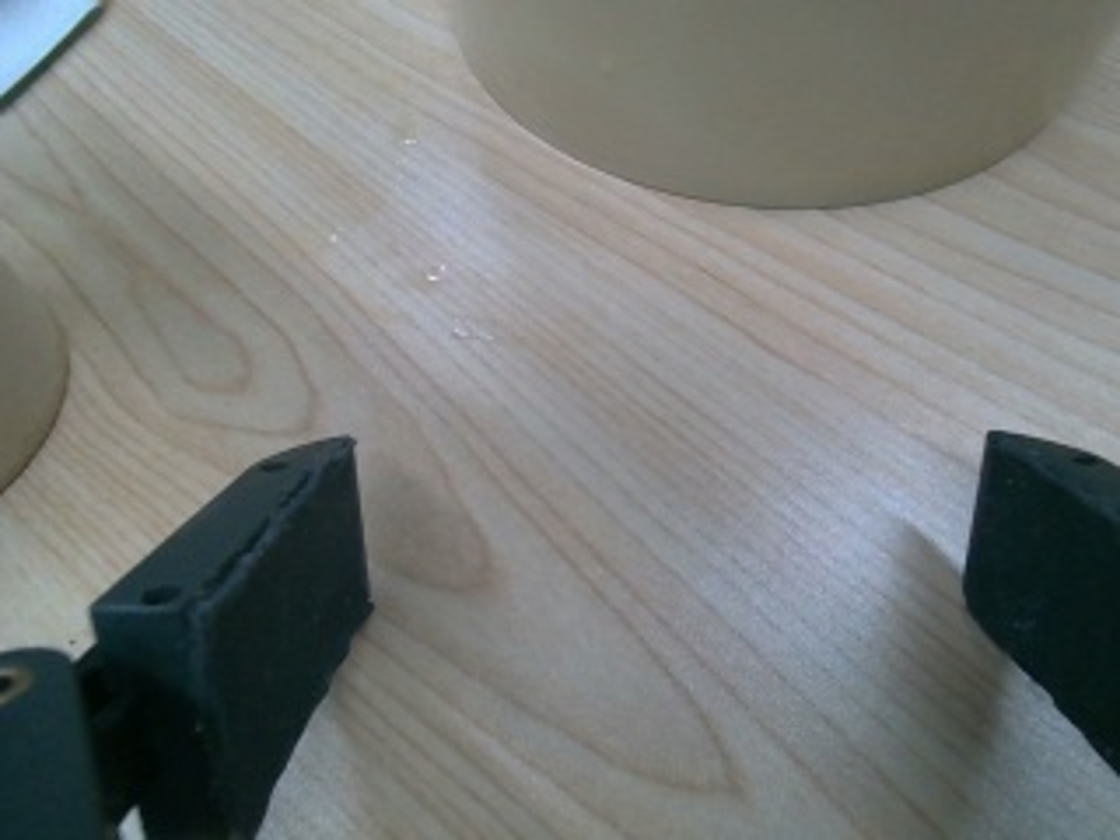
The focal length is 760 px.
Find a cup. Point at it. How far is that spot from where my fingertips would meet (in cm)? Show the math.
Where the fingertips would meet: pixel (660, 464), depth ≈ 11.2 cm
Cup: pixel (768, 103), depth ≈ 11.4 cm
Ahead = object depth − fingertip depth = 11.4 − 11.2 = 0.2 cm
Right of the fingertips ≈ 1.6 cm
Down from the fingertips ≈ -5.4 cm
Total distance = √(ahead² + right² + down²) = √(0.2² + 1.6² + (-5.4)²) = 5.6 cm
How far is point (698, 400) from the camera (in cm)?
11.5
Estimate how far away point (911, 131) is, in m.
0.121
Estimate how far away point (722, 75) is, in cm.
11.2
